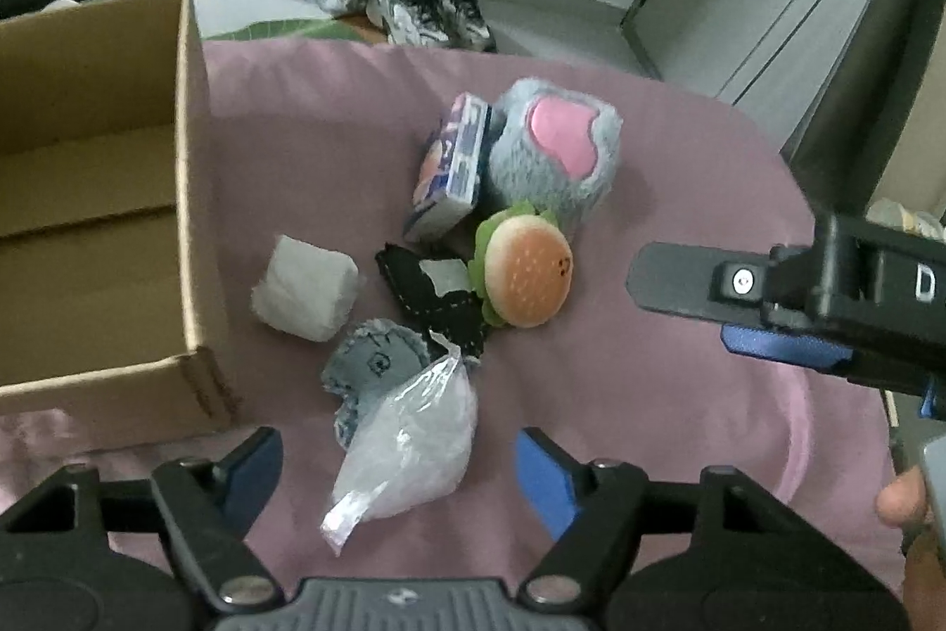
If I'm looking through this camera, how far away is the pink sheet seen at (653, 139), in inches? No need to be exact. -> I'd say 13 inches.
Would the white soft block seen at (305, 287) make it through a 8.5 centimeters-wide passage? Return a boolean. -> True
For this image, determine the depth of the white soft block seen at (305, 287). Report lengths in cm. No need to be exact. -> Approximately 22 centimeters.
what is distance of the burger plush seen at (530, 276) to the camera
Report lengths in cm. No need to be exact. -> Maybe 24 centimeters.
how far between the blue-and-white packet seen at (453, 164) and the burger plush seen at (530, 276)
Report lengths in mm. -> approx 64 millimeters
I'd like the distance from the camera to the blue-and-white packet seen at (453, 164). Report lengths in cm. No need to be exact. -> Roughly 24 centimeters.
